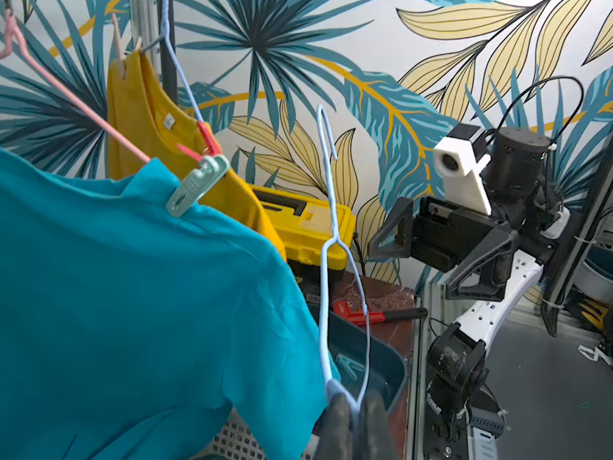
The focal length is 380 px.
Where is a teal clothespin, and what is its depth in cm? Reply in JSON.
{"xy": [211, 170], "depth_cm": 25.2}
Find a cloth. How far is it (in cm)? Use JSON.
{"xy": [103, 317], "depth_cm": 36.5}
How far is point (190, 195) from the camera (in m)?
0.27
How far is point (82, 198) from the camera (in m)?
0.28
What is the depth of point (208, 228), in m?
0.28
